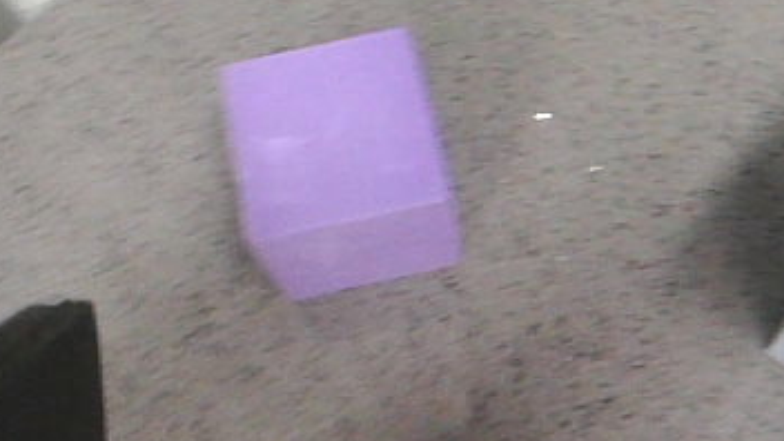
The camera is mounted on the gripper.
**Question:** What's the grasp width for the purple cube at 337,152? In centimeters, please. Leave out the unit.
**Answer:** 6

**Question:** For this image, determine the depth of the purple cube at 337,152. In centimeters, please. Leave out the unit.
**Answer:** 32

